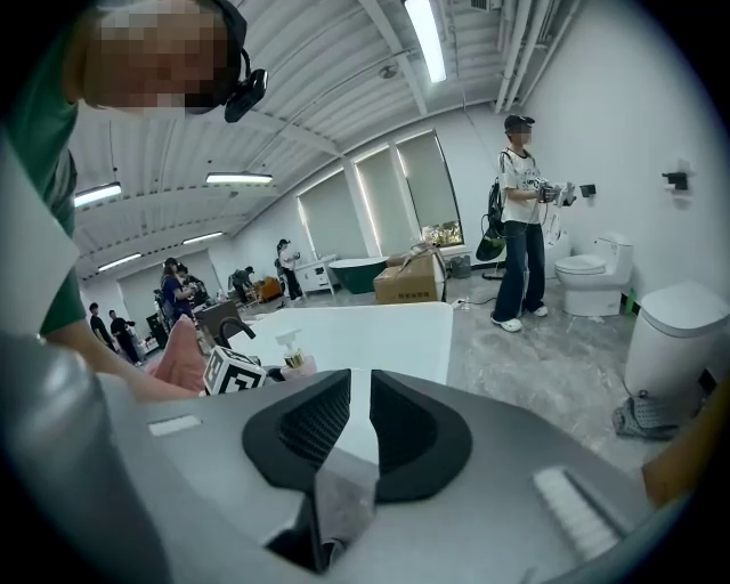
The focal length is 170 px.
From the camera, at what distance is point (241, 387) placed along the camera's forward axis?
7.20 inches

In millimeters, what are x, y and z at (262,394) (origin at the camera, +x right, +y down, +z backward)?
(-45, 49, -65)

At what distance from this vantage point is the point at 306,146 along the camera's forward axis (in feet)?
8.189

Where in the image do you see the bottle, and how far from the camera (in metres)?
(295,356), 0.281 metres

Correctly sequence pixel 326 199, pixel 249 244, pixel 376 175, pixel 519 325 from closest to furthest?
pixel 519 325 < pixel 376 175 < pixel 326 199 < pixel 249 244

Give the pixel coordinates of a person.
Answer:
(521, 222)

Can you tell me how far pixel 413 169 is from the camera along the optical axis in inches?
105.72

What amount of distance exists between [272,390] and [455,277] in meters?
3.043

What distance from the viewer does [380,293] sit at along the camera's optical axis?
2.071 meters

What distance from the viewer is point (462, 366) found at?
107.5 cm

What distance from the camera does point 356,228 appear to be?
3.523 meters

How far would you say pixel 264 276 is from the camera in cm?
520.4

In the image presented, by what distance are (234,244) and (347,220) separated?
4287 millimetres

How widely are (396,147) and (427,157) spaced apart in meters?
0.599

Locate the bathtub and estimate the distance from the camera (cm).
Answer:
(361, 277), 307.9 cm

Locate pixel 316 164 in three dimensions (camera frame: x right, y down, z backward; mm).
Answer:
(-912, -2515, -3079)

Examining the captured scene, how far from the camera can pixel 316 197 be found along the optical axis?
3641mm

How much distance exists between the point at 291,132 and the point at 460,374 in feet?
11.011

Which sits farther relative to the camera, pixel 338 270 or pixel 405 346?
pixel 338 270

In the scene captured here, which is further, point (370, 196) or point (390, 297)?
point (370, 196)
